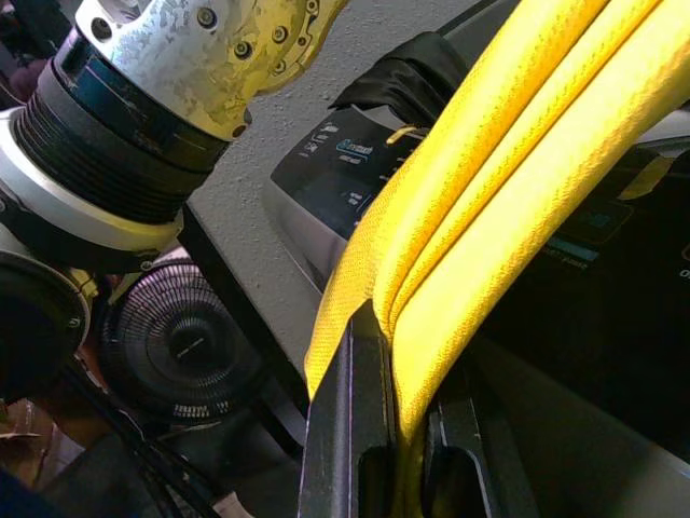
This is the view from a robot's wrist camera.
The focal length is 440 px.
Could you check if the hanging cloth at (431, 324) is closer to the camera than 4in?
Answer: yes
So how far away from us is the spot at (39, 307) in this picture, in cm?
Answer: 16.0cm
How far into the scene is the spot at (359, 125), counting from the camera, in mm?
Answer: 337mm
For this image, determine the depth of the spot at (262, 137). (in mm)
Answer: 527mm
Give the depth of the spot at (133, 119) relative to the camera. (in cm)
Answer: 14.6cm
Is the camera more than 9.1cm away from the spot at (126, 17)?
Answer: yes
